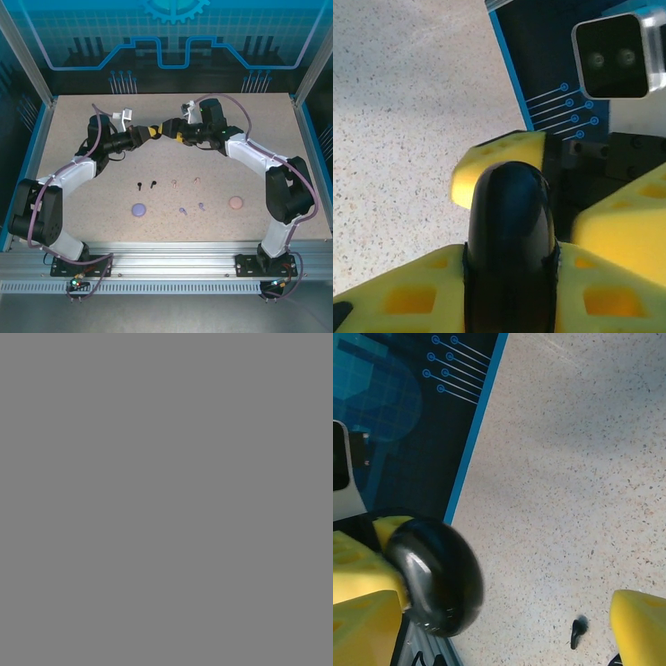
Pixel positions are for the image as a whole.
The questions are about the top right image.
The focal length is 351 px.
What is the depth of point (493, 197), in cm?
8.0
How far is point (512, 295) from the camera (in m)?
0.07
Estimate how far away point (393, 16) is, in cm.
45.0
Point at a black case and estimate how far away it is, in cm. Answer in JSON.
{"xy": [511, 237], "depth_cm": 7.4}
